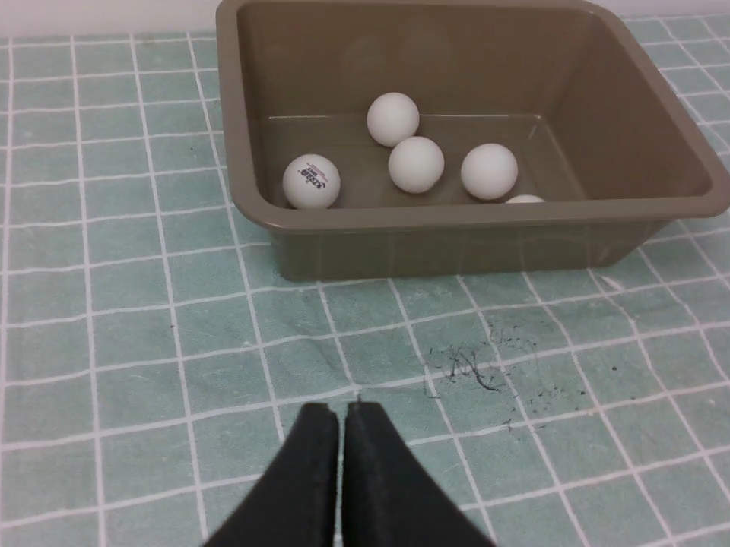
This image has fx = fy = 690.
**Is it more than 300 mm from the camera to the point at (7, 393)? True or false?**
True

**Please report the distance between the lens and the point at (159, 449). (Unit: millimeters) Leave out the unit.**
354

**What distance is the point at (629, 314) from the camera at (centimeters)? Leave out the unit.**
46.8

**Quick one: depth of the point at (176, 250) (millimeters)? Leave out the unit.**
442

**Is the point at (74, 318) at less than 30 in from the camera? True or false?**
True

